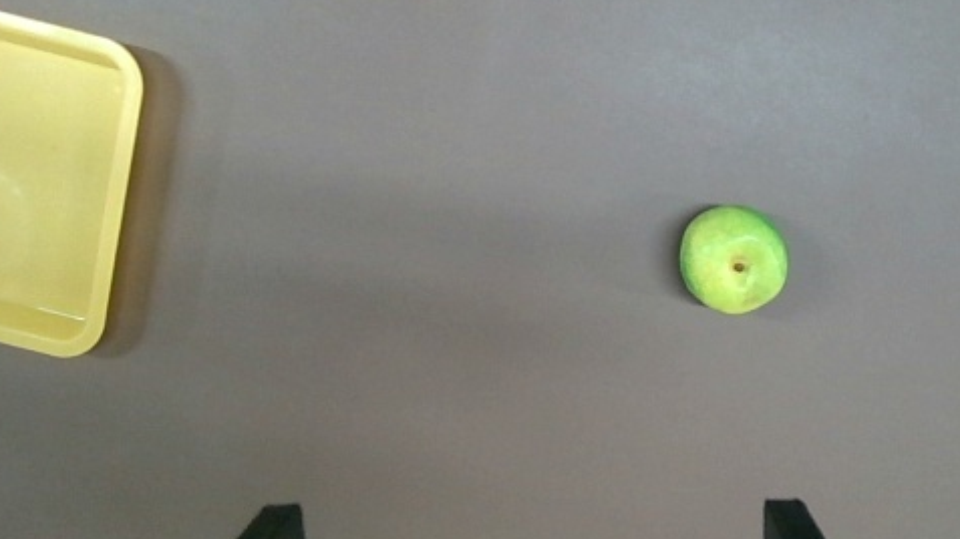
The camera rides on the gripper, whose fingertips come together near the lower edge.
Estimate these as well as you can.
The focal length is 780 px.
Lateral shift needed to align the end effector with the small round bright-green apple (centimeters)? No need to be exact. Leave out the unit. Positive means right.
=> 12
